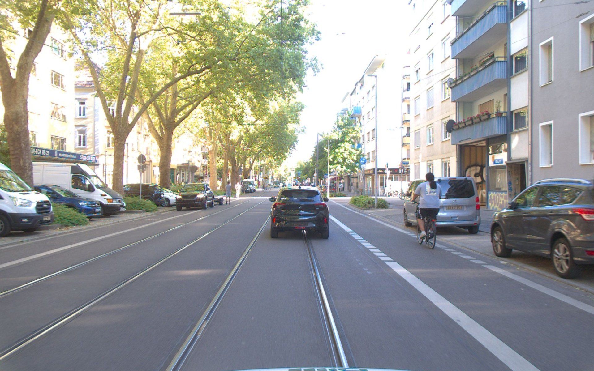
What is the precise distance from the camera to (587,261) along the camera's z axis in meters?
8.33

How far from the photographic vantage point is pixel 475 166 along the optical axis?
32.7 meters

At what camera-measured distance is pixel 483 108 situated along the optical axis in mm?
31398

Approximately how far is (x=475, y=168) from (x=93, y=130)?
152 ft

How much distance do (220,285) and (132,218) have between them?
18976 mm

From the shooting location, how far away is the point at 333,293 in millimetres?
7088

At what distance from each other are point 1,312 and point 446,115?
33205 millimetres

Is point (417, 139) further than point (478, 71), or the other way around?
point (417, 139)

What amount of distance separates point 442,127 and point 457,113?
365cm

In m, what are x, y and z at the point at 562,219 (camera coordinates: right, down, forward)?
(4.71, 0.63, 9.04)

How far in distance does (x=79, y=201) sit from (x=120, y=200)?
316 cm

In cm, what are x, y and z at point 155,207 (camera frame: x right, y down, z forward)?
(-902, 147, 3079)

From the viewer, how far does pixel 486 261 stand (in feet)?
35.4

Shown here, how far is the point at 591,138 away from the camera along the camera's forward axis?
18755 millimetres

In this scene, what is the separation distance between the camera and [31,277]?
8266mm

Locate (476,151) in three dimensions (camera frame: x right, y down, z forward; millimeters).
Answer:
(11262, -1932, 32277)

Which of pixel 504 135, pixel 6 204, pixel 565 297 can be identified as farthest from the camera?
pixel 504 135

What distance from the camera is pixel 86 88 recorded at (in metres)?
60.1

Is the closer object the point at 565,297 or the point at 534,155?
the point at 565,297

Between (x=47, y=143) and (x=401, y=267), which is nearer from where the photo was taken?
(x=401, y=267)

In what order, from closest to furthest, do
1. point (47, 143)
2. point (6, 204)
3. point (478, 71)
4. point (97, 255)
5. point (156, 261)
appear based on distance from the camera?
point (156, 261) < point (97, 255) < point (6, 204) < point (478, 71) < point (47, 143)

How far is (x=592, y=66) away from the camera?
59.9 feet

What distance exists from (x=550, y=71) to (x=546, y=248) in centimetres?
1472
